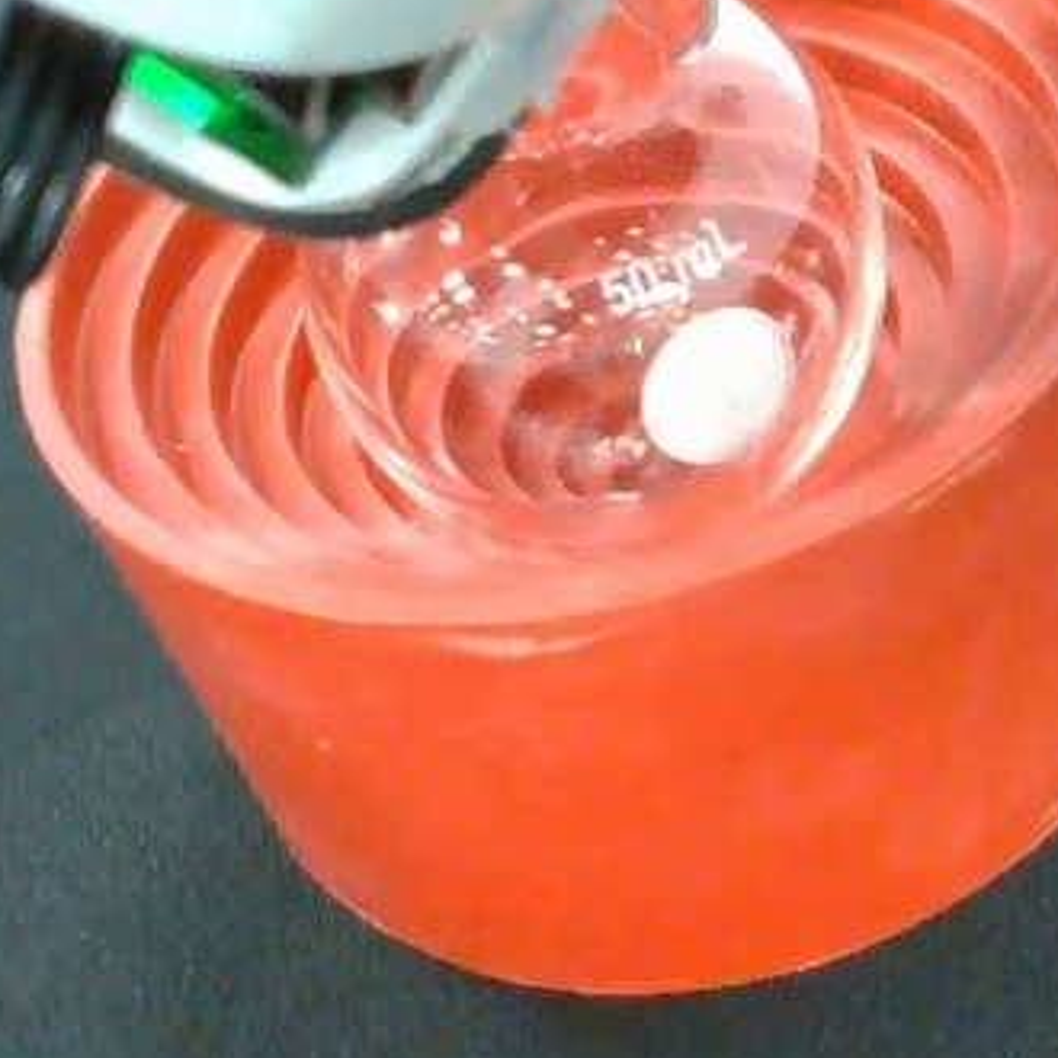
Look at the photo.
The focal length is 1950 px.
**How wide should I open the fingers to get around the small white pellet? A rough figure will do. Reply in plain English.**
To grasp the small white pellet, the gripper must open about 1 cm.

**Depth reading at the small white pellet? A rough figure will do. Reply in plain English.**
The depth of the small white pellet is 15 cm.

